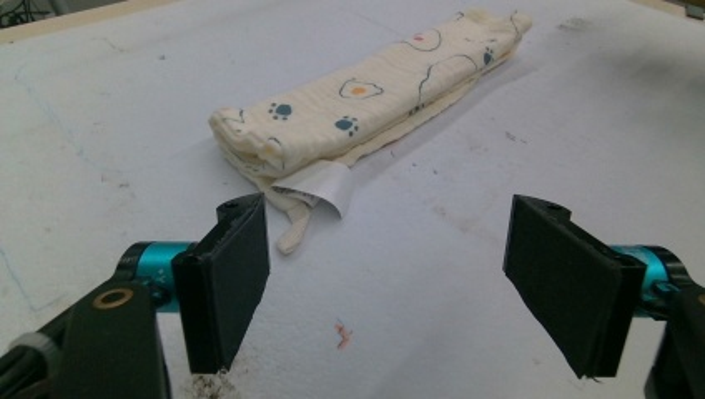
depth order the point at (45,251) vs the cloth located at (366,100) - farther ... cloth located at (366,100)
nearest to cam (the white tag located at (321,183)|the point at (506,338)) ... point at (506,338)
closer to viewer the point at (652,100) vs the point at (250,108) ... point at (250,108)
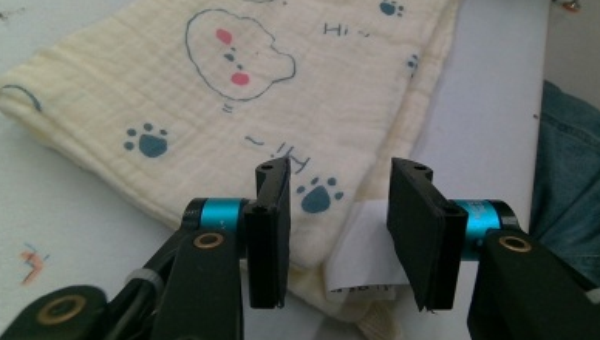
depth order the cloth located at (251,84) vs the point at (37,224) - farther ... cloth located at (251,84)
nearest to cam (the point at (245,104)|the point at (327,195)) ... point at (327,195)
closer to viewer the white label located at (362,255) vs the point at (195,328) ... point at (195,328)
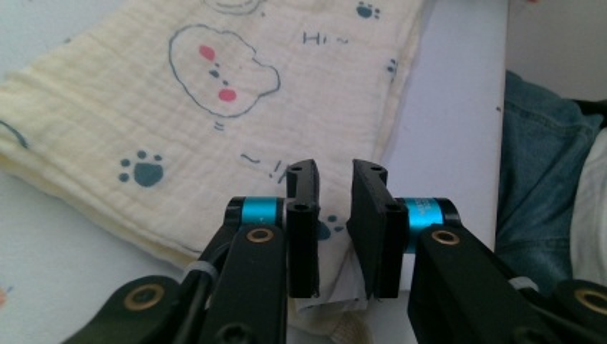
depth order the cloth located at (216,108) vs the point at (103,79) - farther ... cloth located at (216,108)
